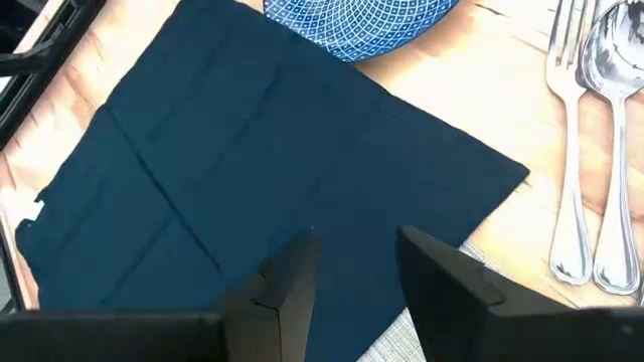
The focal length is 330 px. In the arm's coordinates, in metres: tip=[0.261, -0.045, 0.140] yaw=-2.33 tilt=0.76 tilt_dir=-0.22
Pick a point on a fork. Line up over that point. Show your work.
Fork: pixel (572, 151)
Spot straight below the gripper: (427, 257)
Offset right in the image ≈ 0.098 m
Offset up in the image ≈ 0.065 m
Image right, in the arm's axes = (cos(yaw), sin(yaw)) = (cos(-2.33), sin(-2.33)) = (-0.688, -0.725)
Image up, in the arm's axes = (-sin(yaw), cos(yaw)) = (0.725, -0.688)
Move = offset right × image right + offset up × image up = 0.098 × (-0.688, -0.725) + 0.065 × (0.725, -0.688) = (-0.020, -0.116) m
Goal = tip + move = (0.261, -0.045) + (-0.020, -0.116) = (0.241, -0.161) m
Length of the move = √((-0.020)² + (-0.116)²) = 0.118 m
Already lined up (within 0.02 m)? 0.118 ≥ 0.02, so no
